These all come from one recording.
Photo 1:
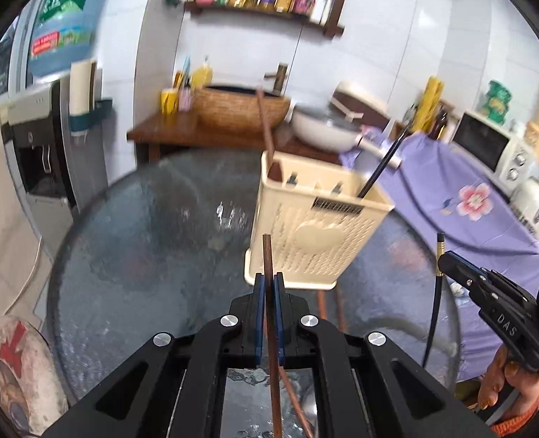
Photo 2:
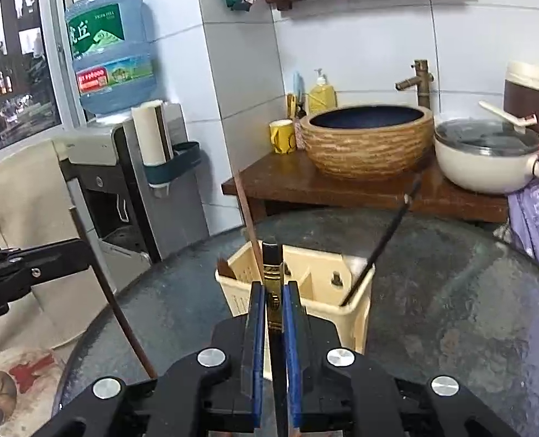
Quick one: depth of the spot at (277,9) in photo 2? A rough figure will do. roughly 1.11 metres
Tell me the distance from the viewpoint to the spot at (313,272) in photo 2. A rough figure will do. roughly 0.35 metres
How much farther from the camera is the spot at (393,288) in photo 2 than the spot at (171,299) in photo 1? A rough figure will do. 0.25 metres
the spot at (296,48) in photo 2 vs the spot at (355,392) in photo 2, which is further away the spot at (296,48) in photo 2
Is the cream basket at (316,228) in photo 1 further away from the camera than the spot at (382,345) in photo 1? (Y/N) Y
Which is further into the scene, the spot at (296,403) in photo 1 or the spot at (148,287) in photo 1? the spot at (148,287) in photo 1
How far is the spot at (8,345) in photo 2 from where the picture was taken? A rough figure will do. roughly 0.86 metres
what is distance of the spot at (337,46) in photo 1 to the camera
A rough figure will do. roughly 0.81 metres
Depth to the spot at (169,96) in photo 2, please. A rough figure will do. roughly 1.04 metres
